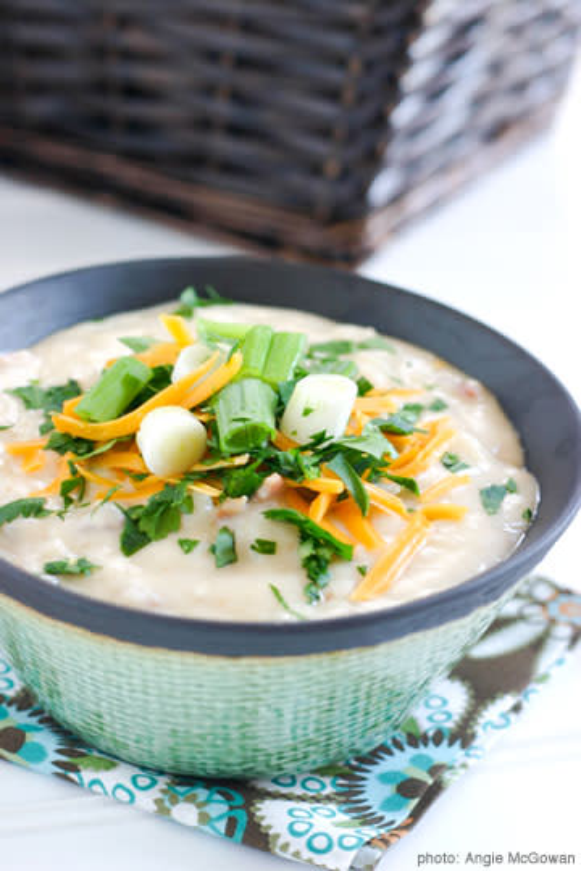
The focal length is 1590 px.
Question: I want to know how far the orange cheese shred at pixel (154, 402) is from the camera.
Answer: About 0.369 m.

Question: Tell me the distance from the viewpoint to the chopped green onion at pixel (115, 391).
Answer: I'd estimate 0.376 m.

Question: How far into the scene is point (270, 487), counting from the camera?
Answer: It's roughly 0.356 m from the lens.

Question: So how far away from us is the white scallion piece at pixel (318, 407) in this picture?
Answer: The white scallion piece at pixel (318, 407) sits about 0.364 m away.

Question: Point (233, 554) is how far from the camera?
Answer: Depth: 0.347 m.

